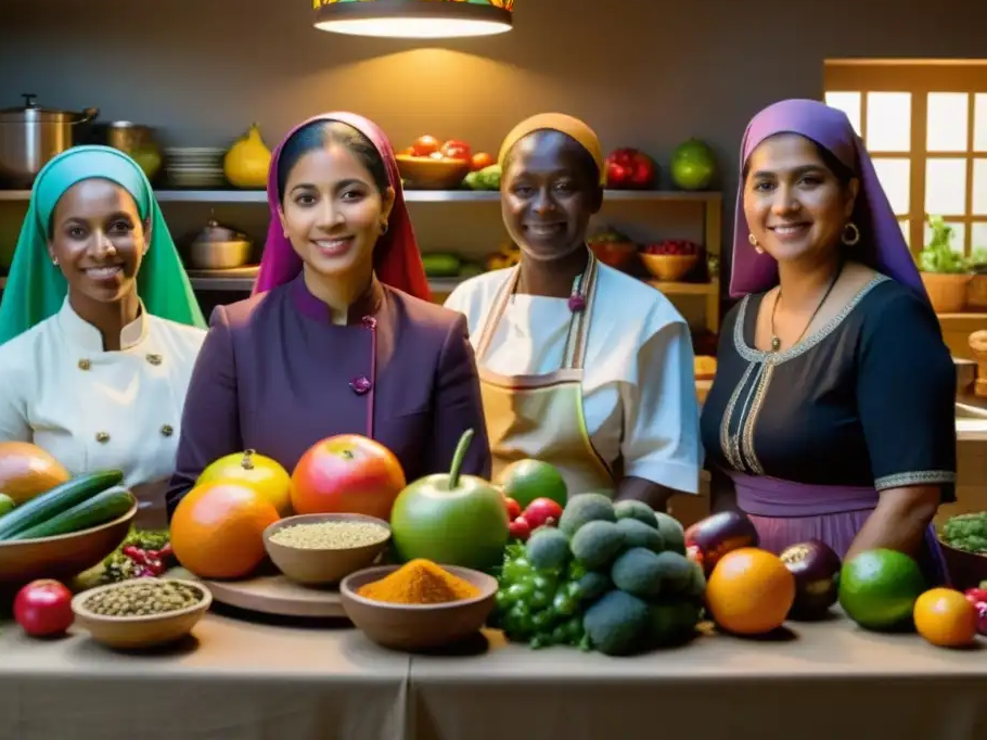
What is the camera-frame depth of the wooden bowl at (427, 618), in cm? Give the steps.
Opposite edges: (341, 600), (495, 600)
Real span across the view: about 19.0 cm
Span in pixels = 495 - 341 = 154 px
Focal length: about 1340 px
Distance = focal length * real span / span in pixels = 1340 * 19.0 / 154 = 165.3 cm
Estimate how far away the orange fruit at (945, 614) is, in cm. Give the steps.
Opposite edges: (913, 617), (977, 617)
Real span across the view: about 8.2 cm
Span in pixels = 977 - 913 = 64 px
Distance = focal length * real span / span in pixels = 1340 * 8.2 / 64 = 171.7 cm
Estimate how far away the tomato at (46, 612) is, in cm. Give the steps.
Opposite edges: (12, 608), (72, 608)
Real span across the view: about 7.5 cm
Span in pixels = 72 - 12 = 60 px
Distance = focal length * real span / span in pixels = 1340 * 7.5 / 60 = 167.5 cm
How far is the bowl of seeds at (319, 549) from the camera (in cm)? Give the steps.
Opposite edges: (262, 539), (390, 539)
Real span across the view: about 17.1 cm
Span in pixels = 390 - 262 = 128 px
Distance = focal length * real span / span in pixels = 1340 * 17.1 / 128 = 179.0 cm
